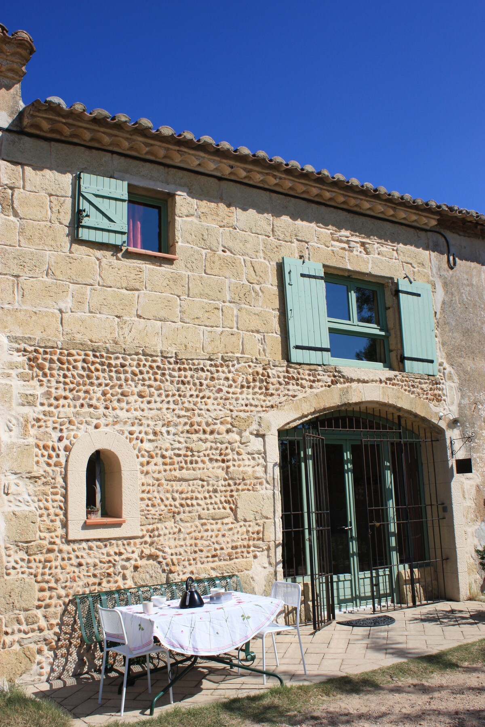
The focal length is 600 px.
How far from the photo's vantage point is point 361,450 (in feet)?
25.1

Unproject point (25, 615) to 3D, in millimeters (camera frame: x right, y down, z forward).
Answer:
(-1819, 2113, 5039)

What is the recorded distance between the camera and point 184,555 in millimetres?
5914

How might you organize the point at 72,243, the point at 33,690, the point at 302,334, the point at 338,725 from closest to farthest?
the point at 338,725, the point at 33,690, the point at 72,243, the point at 302,334

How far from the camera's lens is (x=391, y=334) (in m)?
7.94

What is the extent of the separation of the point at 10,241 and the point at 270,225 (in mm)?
3007

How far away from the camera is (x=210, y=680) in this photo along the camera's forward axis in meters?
4.86

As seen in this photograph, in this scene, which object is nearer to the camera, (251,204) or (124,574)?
(124,574)

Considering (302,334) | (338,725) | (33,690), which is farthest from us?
(302,334)

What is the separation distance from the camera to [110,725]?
3953mm

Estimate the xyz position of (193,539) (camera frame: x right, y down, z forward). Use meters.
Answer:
(-0.49, 1.76, 6.00)

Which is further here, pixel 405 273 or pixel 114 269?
pixel 405 273

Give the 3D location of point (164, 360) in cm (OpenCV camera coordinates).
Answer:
(-80, -4, 614)

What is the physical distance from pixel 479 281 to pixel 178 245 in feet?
16.1

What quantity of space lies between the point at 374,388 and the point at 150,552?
3.41m

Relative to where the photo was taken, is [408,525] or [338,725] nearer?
[338,725]

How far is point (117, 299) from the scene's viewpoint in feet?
19.7

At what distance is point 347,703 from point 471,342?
5740 millimetres

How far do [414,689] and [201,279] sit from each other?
4.29m

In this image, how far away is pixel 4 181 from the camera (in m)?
5.66

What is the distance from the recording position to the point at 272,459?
21.6 ft

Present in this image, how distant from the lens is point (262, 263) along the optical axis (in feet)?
23.1

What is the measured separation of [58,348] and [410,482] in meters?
4.94
